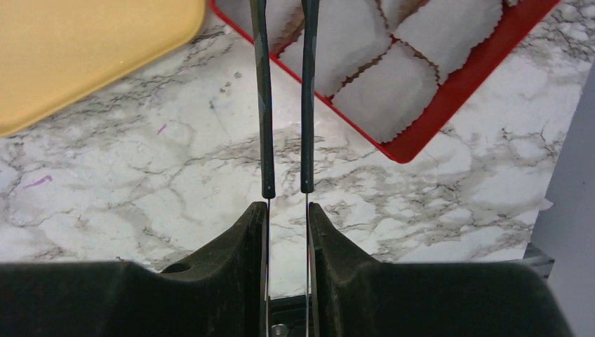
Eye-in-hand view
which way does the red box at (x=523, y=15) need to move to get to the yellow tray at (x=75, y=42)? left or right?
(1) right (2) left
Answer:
2
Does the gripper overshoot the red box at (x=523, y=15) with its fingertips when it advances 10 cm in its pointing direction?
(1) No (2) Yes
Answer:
1
